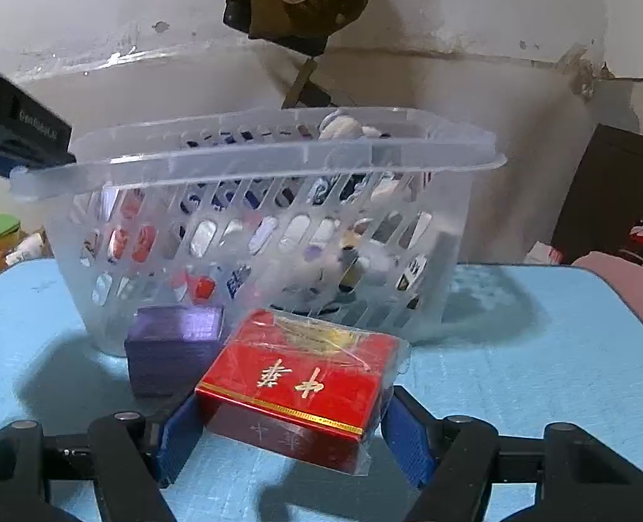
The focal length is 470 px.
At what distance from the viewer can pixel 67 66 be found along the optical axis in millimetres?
944

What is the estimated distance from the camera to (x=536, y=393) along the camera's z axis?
0.239 m

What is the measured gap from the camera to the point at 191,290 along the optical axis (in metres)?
0.257

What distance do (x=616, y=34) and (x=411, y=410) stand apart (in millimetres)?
1396

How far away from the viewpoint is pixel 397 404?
0.119m

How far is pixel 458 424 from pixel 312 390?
42 millimetres

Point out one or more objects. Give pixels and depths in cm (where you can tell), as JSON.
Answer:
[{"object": "red cigarette pack", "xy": [299, 387], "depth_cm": 12.3}, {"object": "clear plastic basket", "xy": [463, 150]}, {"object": "purple box", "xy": [176, 346], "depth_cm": 23.0}, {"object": "light blue table", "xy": [552, 368], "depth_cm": 25.7}]

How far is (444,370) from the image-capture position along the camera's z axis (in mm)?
263

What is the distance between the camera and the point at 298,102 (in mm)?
1038

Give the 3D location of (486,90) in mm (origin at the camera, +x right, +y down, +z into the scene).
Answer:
(425, -438, 1104)

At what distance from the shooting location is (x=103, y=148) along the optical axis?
1.157 feet

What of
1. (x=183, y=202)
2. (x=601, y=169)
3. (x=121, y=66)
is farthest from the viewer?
(x=601, y=169)

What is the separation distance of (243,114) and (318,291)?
0.190 meters

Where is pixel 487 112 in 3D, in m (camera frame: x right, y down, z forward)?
(0.429, -0.384, 1.125)

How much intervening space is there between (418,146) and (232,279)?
122 millimetres

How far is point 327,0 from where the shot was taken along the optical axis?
2.543 ft

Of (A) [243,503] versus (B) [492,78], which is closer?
(A) [243,503]

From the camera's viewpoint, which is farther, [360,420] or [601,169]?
[601,169]
